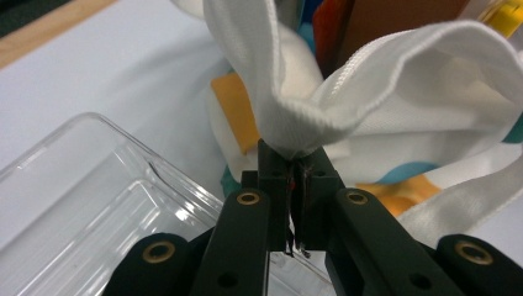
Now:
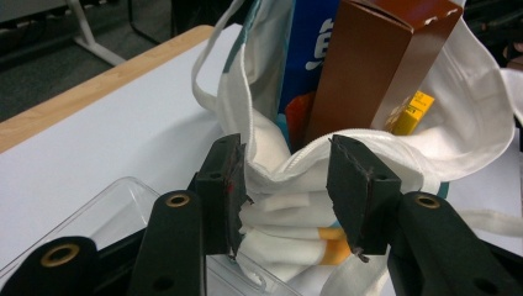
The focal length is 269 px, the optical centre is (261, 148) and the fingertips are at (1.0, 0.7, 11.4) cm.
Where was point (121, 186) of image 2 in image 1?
[83, 128]
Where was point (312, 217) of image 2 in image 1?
[351, 171]
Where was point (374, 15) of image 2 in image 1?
out of view
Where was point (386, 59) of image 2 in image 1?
out of view
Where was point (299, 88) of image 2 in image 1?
out of view
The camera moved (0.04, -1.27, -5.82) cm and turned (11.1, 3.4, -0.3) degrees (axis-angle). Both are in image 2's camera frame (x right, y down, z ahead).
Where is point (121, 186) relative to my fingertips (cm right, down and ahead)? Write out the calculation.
Match in image 1: (83, 128)
Lens distortion: small
With the camera's turn undone = (83, 128) rotated by (-11.1, -3.4, 0.3) degrees = (58, 180)
Parallax in x = 58 - 121 = -63 px
Pixels from centre = 58 - 261 = -203 px
Depth = (focal length * move right - pixels from centre * move ahead) / parallax = (269 * 0.04 - (-203) * (-5.82)) / (-63) = (10.76 - 1181.46) / (-63) = -1170.7 / (-63) = 18.6 cm
Right of the camera = (x - centre x) * depth / focal length = (121 - 261) * 18.6 / 269 = -9.7 cm
Down from the camera = (y - centre y) * depth / focal length = (186 - 148) * 18.6 / 269 = 2.6 cm
Offset = (right, down, depth) - fingertips = (-9.7, 2.6, 18.6) - (1.0, 0.7, 11.4) = (-10.7, 1.9, 7.2) cm
If I closed now, would that point be between the fingertips? no
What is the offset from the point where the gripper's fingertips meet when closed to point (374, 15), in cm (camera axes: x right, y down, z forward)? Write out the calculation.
Match in image 1: out of view, so can't triangulate
Depth: about 14.9 cm
Right of the camera = (x - centre x) * depth / focal length = (374 - 261) * 14.9 / 269 = 6.3 cm
Down from the camera = (y - centre y) * depth / focal length = (15 - 148) * 14.9 / 269 = -7.4 cm
Offset = (right, down, depth) - fingertips = (6.3, -7.4, 14.9) - (1.0, 0.7, 11.4) = (5.3, -8.1, 3.5) cm
If I closed now, would that point be between the fingertips? no
